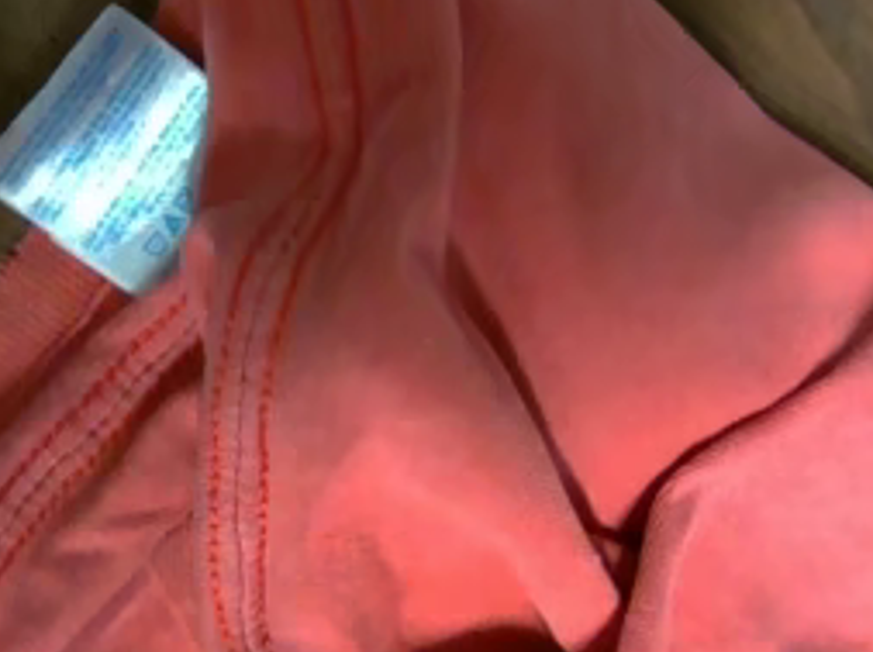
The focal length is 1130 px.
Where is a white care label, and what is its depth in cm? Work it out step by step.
Pixel: (94, 160)
Edge pixels: (57, 238), (195, 65)
Size in the image = sqrt((195 - 57)^2 + (238 - 65)^2) = 221 px
Physical size ≈ 3.1 cm
Distance from the camera = focal length * physical size / size in the image = 1130 * 3.1 / 221 = 15.9 cm
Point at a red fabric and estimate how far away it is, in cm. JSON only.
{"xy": [584, 526], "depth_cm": 18.5}
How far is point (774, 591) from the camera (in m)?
0.200
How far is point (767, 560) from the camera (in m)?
0.197
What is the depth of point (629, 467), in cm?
18.2
